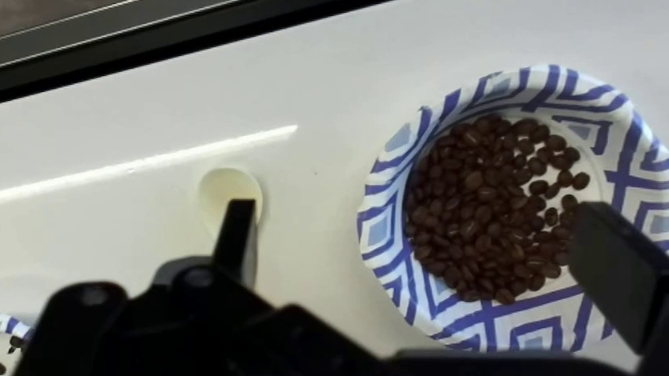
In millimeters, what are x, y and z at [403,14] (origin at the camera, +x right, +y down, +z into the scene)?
(35, -89, 300)

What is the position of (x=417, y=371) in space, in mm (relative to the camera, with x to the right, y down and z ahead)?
(12, 27, 90)

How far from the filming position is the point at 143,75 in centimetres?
31.7

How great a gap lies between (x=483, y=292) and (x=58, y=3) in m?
1.171

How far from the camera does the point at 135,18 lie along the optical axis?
362mm

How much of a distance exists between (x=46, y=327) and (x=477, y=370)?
71 mm

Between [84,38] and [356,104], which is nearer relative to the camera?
[356,104]

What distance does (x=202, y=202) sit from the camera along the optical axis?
32.8 cm

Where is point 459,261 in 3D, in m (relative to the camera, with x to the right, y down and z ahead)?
(0.067, 0.040, 0.326)

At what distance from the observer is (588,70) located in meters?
0.303

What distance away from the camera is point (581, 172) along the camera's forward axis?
0.316 metres

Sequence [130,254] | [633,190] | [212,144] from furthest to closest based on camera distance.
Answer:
[130,254]
[212,144]
[633,190]

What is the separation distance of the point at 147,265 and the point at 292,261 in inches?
3.46

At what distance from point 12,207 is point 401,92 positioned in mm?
240

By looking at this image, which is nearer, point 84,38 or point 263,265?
point 263,265

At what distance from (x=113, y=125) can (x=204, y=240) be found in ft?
0.276

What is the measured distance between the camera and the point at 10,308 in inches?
14.30

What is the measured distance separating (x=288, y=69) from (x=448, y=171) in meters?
0.100

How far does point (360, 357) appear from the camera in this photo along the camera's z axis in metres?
0.088

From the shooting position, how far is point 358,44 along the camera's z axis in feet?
1.000

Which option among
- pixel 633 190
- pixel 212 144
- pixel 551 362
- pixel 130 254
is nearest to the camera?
pixel 551 362

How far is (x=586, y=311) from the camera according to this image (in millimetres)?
313

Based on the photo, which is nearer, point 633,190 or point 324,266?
point 633,190
